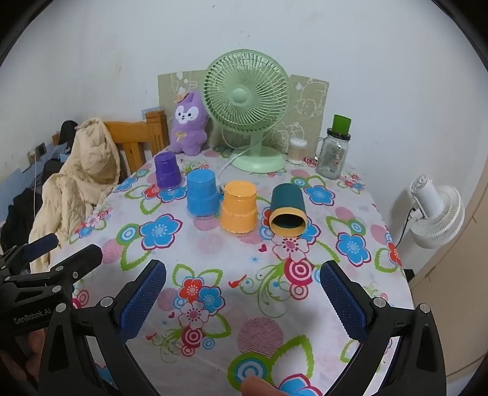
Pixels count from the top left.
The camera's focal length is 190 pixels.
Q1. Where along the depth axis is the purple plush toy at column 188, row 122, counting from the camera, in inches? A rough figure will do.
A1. 21 in, roughly.

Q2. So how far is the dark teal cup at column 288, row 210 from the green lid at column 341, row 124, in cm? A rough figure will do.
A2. Best guess: 32 cm.

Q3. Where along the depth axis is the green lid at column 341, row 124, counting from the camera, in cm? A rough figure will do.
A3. Roughly 42 cm from the viewpoint.

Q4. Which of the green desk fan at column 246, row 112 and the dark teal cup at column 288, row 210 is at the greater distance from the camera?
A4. The green desk fan.

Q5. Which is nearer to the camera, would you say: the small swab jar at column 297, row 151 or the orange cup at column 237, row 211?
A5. Going with the orange cup.

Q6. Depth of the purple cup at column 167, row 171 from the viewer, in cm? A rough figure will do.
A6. 41 cm from the camera.

